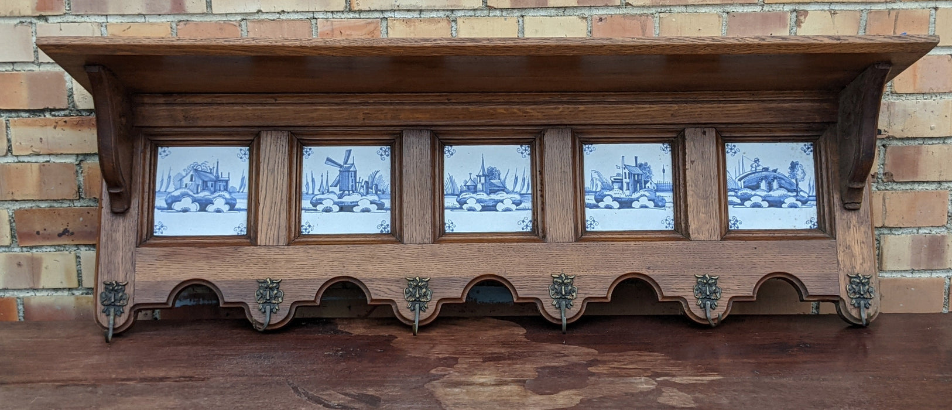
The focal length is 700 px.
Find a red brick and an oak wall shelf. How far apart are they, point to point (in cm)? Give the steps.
Red brick: at (53, 135), depth ≈ 111.0 cm
Oak wall shelf: at (463, 208), depth ≈ 105.0 cm
Gap across the image ≈ 65.7 cm
Depth gap = 111.0 − 105.0 = 6.0 cm
Total distance = √(gap across the image² + depth gap²) = √(65.7² + 6.0²) = 66.0 cm
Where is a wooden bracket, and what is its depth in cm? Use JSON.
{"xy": [860, 131], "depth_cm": 98.3}
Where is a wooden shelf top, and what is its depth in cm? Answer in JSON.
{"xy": [483, 62], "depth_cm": 92.7}
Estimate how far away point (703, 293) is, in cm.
100.8
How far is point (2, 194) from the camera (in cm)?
110.6
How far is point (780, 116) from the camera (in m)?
1.044
